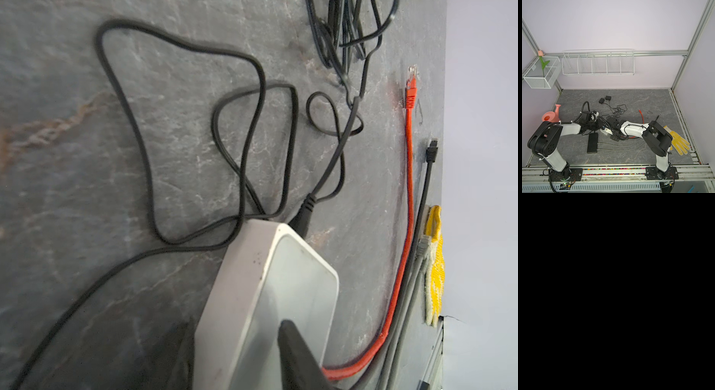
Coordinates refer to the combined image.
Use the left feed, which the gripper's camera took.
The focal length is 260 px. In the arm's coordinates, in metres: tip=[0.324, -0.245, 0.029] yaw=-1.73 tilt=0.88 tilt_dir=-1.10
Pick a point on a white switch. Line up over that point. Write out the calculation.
White switch: at (268, 295)
Spot straight below the gripper: (228, 340)
Gap right in the image: about 0.013 m
Gap up in the image: about 0.014 m
Image right, in the arm's axes = (cos(yaw), sin(yaw)) = (cos(-1.73), sin(-1.73)) = (-0.159, -0.987)
Image up, in the arm's axes = (-sin(yaw), cos(yaw)) = (0.987, -0.159)
Move = gap right * image right + gap up * image up = 0.013 * (-0.159, -0.987) + 0.014 * (0.987, -0.159) = (0.012, -0.015) m
Goal = tip + move = (0.324, -0.245) + (0.012, -0.015) = (0.336, -0.260) m
Length of the move = sqrt(0.012^2 + (-0.015)^2) = 0.019 m
Lined up before the move (within 0.02 m)? 0.019 < 0.02, so yes
